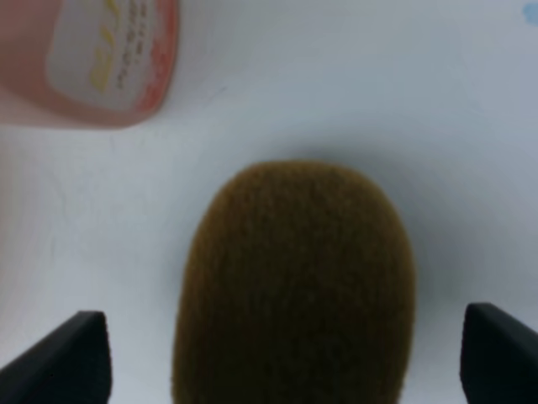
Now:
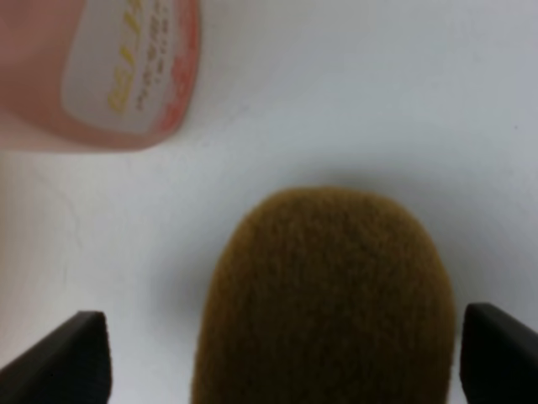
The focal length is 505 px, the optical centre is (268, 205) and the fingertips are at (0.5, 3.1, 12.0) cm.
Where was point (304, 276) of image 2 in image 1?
[273, 237]
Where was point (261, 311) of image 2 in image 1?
[235, 273]
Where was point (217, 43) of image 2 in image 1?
[195, 28]
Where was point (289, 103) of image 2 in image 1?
[264, 84]
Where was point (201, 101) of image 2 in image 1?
[181, 83]
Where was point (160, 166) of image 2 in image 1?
[141, 144]
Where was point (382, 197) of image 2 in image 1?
[350, 169]
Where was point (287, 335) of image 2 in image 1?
[258, 291]
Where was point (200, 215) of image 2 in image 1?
[181, 191]
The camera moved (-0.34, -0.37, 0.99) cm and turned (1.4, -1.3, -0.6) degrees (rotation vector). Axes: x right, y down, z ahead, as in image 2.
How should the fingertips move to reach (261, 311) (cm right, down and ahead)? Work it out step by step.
Same point in image 1: (235, 273)
Lens distortion: small
Corrected for the turn = (235, 273) rotated by (-1.4, 1.3, 0.6) degrees = (246, 285)
Parallax in y = 285 - 311 = -26 px
Pixels from centre = 285 - 205 = 80 px
Depth = (focal length * move down - pixels from centre * move ahead) / parallax = (505 * (-0.37) - 80 * 0.99) / (-26) = (-186.85 - 79.2) / (-26) = -266.05 / (-26) = 10.2 cm
Right of the camera = (x - centre x) * depth / focal length = (261 - 268) * 10.2 / 505 = -0.1 cm
Down from the camera = (y - centre y) * depth / focal length = (311 - 205) * 10.2 / 505 = 2.1 cm
Offset = (right, down, depth) - fingertips = (-0.1, 2.1, 10.2) - (0.5, 3.1, 12.0) = (-0.6, -1.0, -1.8) cm
Between the fingers? maybe
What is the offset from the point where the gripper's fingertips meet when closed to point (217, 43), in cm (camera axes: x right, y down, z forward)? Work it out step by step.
Same point in image 1: (195, 28)
Lens distortion: small
Corrected for the turn = (195, 28) rotated by (-1.4, 1.3, 0.6) degrees = (209, 42)
Parallax in x = 209 - 217 = -8 px, too small to triangulate
Depth: about 14.3 cm
Right of the camera = (x - centre x) * depth / focal length = (217 - 268) * 14.3 / 505 = -1.4 cm
Down from the camera = (y - centre y) * depth / focal length = (43 - 205) * 14.3 / 505 = -4.6 cm
Offset = (right, down, depth) - fingertips = (-1.4, -4.6, 14.3) - (0.5, 3.1, 12.0) = (-1.9, -7.7, 2.3) cm
Between the fingers? no
